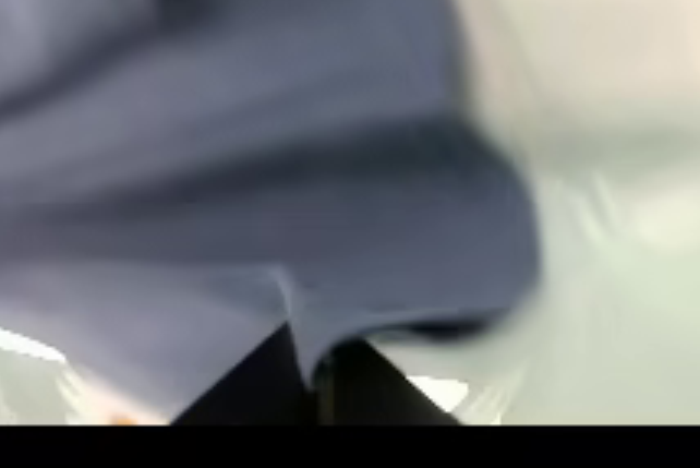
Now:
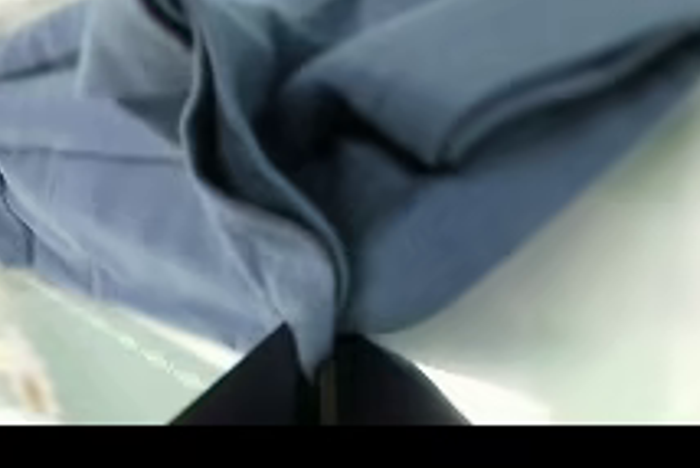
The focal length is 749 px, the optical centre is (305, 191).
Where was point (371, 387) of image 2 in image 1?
on the gripper
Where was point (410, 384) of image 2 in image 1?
on the gripper
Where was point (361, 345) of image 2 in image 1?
on the gripper
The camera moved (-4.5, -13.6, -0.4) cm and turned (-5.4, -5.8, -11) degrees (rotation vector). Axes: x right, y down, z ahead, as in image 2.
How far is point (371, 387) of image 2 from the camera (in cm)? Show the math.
In image 1: it moves with the camera, so can't triangulate
Depth by eye ≈ 14.7 cm
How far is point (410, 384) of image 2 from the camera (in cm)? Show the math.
In image 1: it moves with the camera, so can't triangulate
Depth by eye ≈ 14.8 cm
